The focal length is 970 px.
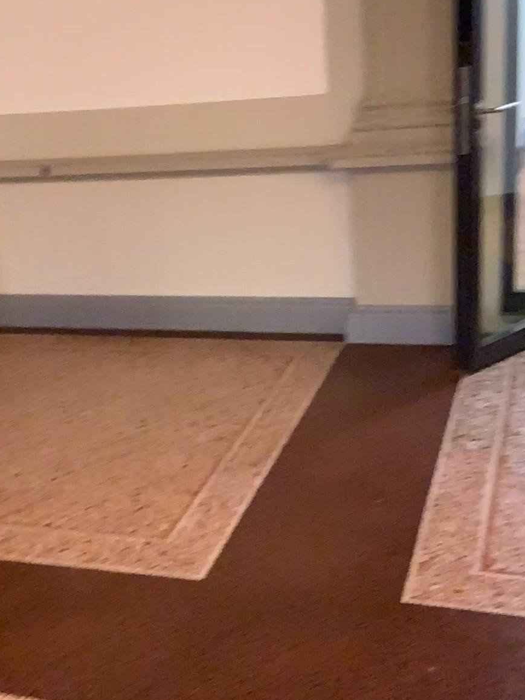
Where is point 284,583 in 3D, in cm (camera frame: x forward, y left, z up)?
(268, -6, -65)

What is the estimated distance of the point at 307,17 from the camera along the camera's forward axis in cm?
421

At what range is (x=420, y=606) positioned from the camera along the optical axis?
2537 millimetres

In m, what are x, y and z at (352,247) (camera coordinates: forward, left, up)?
(4.44, -0.41, 0.46)

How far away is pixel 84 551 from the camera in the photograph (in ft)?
9.57

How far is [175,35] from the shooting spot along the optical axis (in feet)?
14.4

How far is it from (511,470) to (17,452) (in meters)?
1.79

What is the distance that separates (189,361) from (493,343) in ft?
4.40

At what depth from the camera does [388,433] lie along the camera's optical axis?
3554 mm

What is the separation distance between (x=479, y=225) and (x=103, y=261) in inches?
74.0

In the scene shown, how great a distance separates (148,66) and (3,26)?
2.51 ft

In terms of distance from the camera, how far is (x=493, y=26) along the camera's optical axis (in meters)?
4.10

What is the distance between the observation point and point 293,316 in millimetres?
4634

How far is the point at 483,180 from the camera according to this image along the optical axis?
4.11 m

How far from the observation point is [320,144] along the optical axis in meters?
4.35

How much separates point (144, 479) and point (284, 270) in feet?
5.20

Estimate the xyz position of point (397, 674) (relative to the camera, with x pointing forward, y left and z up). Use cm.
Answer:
(228, -32, -76)
